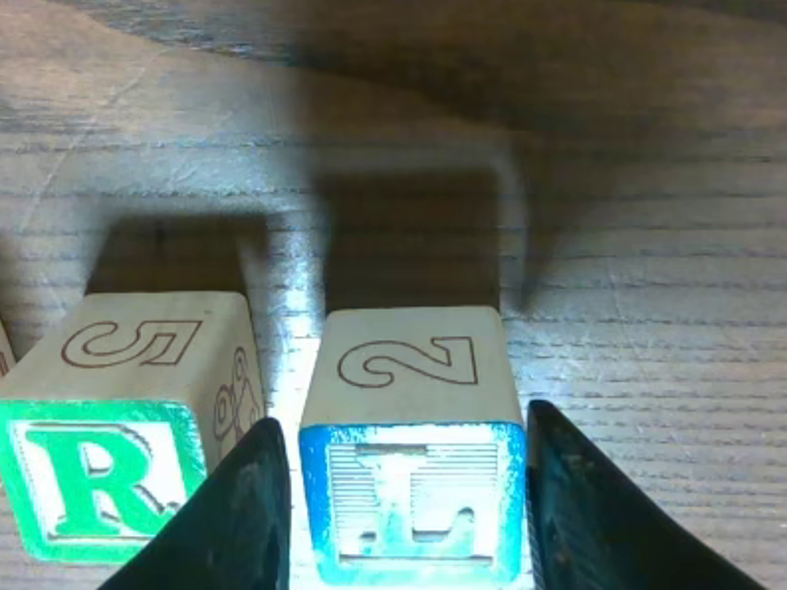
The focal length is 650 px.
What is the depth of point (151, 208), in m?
0.106
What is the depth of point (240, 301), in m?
0.110
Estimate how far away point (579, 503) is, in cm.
7.1
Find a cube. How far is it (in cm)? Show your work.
Location: (409, 438)
Edges: (300, 445), (524, 445)
Size in the image = 524 - 300 = 224 px
Actual size ~ 2.9 cm
Depth = focal length * actual size / size in the image = 650 * 2.9 / 224 = 8.4 cm
